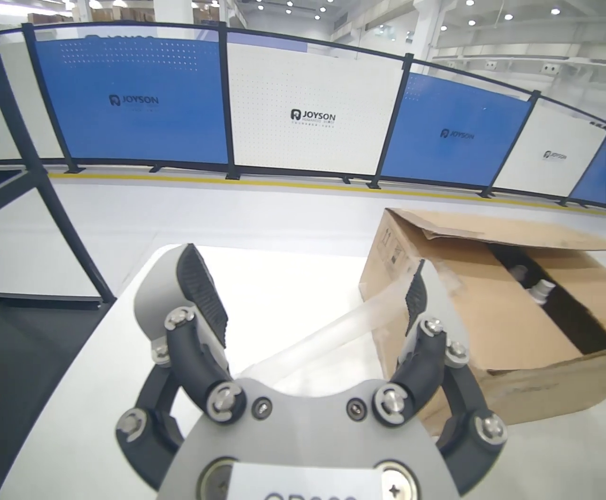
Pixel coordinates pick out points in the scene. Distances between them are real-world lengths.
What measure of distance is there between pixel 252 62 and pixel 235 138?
597mm

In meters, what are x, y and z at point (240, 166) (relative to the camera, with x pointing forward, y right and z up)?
(2.171, -0.651, 0.808)

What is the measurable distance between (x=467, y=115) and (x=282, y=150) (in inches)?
70.23

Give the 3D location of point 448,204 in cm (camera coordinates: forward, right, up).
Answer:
(228.1, 143.8, 46.8)

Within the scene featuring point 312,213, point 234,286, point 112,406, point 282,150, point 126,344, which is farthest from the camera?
point 282,150

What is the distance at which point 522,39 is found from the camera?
323.0 cm

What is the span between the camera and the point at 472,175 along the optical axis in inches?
96.87

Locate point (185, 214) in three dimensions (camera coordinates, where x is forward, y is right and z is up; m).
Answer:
(1.614, -0.883, 0.260)

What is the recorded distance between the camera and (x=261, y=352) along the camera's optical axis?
1.011 feet

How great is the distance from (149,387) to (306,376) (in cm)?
25.2

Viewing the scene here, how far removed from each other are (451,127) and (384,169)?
28.33 inches

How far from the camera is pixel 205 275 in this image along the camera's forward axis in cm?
10.7

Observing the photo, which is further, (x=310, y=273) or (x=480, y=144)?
(x=480, y=144)

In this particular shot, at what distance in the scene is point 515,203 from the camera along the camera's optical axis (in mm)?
2518

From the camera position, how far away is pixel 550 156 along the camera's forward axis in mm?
2317

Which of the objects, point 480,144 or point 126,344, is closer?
point 126,344

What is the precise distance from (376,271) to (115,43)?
242.2 centimetres

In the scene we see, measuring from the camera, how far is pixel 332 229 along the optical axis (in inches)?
65.58

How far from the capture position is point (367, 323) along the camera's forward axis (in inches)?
8.99

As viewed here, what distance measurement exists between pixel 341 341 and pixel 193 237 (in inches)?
56.25

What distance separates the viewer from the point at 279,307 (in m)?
0.368

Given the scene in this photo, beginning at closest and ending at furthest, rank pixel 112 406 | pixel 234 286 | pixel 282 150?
pixel 112 406, pixel 234 286, pixel 282 150

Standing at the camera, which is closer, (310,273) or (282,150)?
(310,273)
